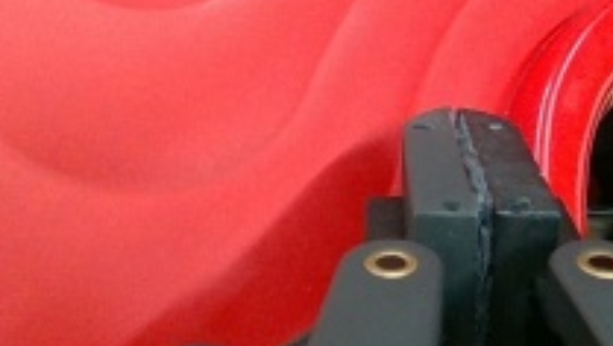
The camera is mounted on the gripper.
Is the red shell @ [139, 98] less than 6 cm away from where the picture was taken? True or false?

False

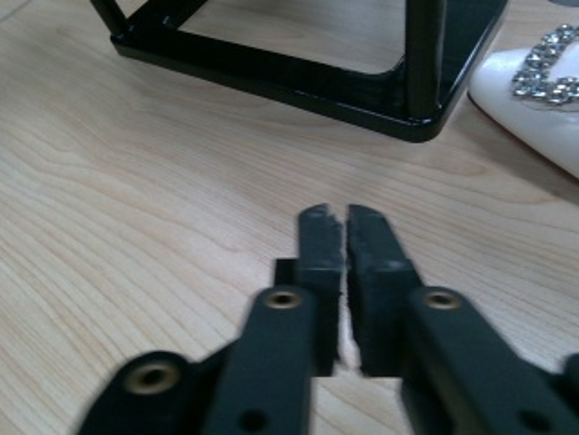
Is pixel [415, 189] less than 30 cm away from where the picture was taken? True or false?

True

